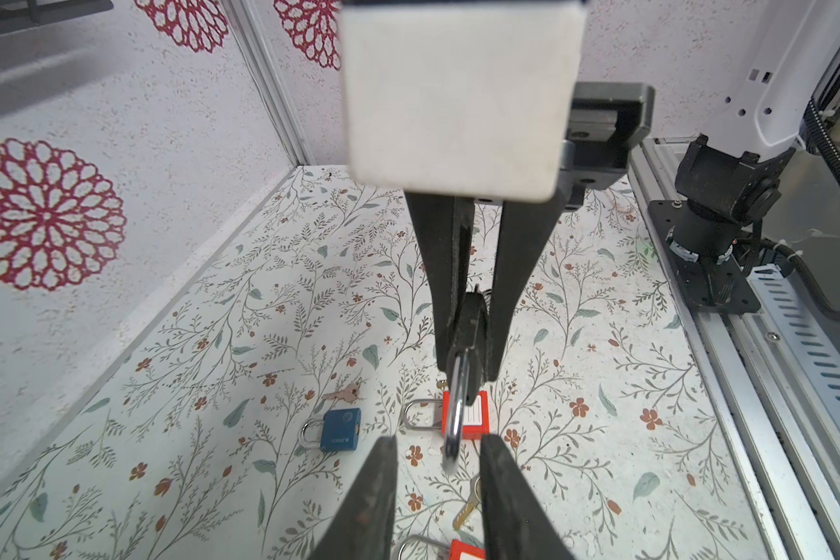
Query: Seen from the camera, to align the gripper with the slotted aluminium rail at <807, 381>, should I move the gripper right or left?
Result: Right.
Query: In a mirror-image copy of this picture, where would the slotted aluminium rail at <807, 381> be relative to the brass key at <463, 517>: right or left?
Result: Left.
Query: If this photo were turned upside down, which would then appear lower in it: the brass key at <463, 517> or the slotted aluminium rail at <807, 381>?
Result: The slotted aluminium rail.
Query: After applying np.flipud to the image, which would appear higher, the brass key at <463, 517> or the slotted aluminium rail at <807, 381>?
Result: The brass key.
